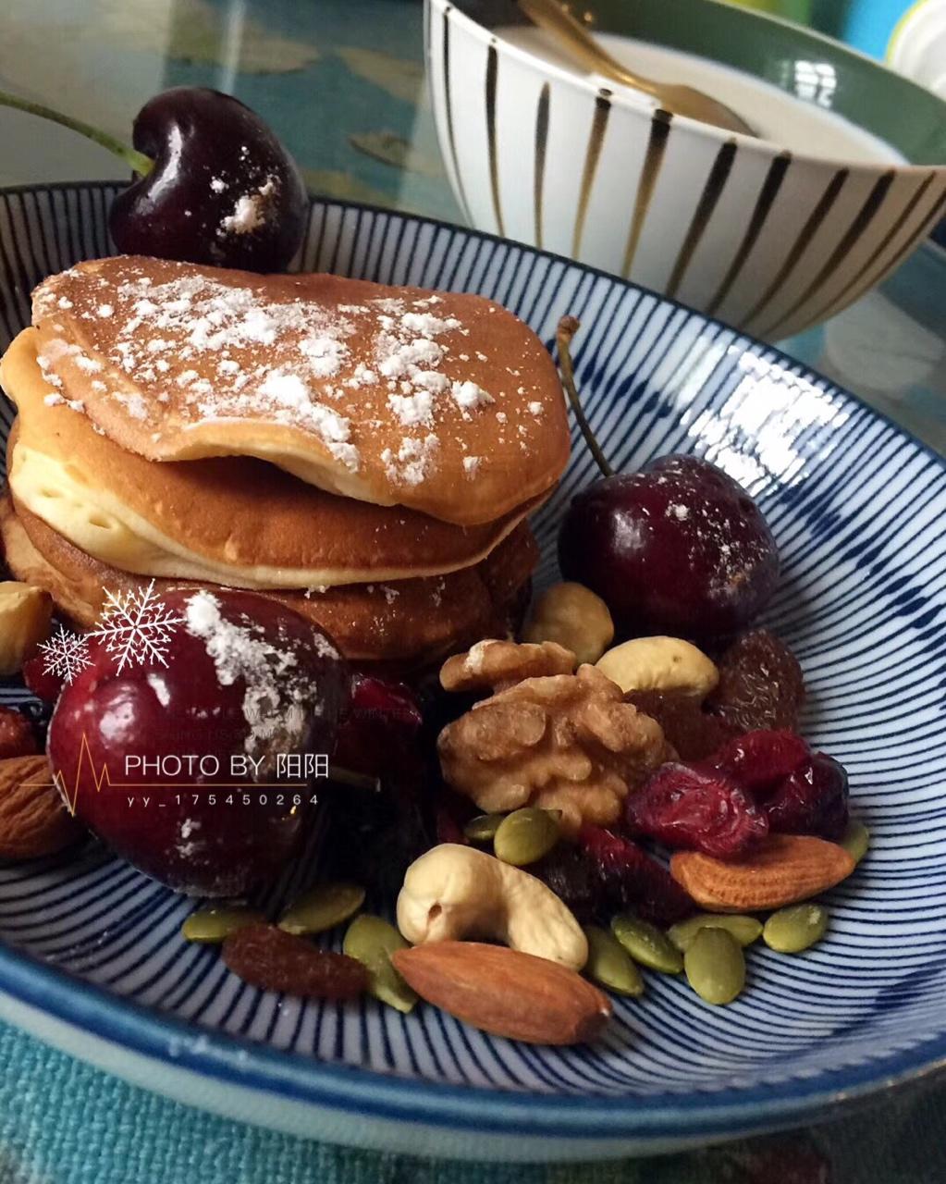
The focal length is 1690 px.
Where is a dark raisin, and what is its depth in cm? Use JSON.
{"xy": [291, 964], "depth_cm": 17.2}
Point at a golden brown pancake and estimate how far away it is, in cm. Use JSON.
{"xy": [313, 379], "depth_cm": 20.0}
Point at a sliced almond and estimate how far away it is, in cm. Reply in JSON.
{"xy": [505, 992], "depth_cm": 16.9}
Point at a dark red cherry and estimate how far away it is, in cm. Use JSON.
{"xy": [203, 743], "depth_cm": 17.1}
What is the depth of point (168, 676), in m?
0.17
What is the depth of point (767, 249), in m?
0.27
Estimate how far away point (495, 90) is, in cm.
27.0
